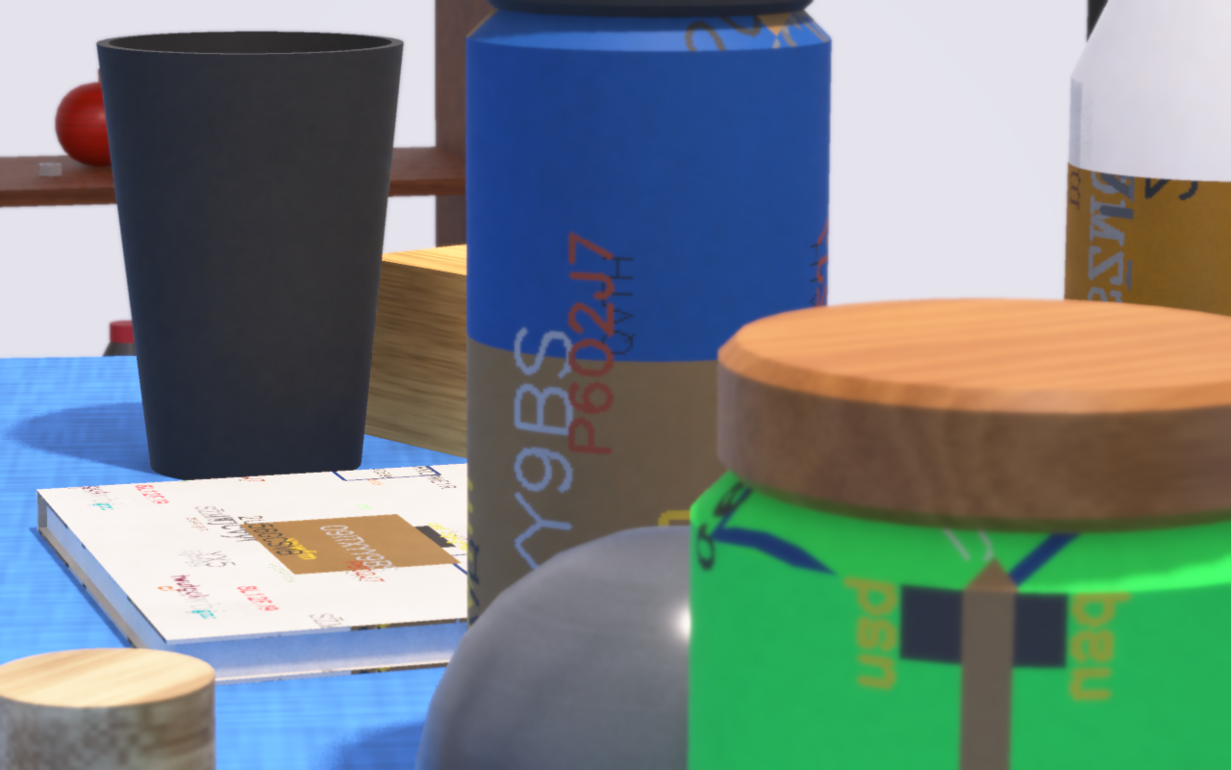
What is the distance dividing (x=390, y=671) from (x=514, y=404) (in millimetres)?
130

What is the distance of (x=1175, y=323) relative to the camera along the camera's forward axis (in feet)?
1.304

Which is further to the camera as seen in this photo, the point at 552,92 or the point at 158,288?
the point at 158,288

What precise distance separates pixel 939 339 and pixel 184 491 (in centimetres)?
44.9

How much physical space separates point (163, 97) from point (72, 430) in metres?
0.129

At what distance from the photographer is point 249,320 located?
857 millimetres

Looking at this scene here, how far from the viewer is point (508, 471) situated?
0.578m

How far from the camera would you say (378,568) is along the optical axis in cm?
73.5

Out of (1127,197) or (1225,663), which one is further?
(1127,197)

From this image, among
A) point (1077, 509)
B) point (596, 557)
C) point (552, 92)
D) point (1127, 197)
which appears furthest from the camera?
point (1127, 197)

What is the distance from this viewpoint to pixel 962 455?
13.98 inches

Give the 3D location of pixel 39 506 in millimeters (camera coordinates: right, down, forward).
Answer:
(-134, 28, 813)

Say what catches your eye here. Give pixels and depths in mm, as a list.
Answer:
- cup (252,240): 852 mm

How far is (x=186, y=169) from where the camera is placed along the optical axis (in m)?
0.849

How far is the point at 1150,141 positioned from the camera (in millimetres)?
650

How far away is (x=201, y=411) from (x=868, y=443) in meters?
0.523

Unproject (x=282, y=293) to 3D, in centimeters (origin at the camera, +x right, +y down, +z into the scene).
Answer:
(-8.2, -2.3, 85.7)

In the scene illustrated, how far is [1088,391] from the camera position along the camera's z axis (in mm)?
355
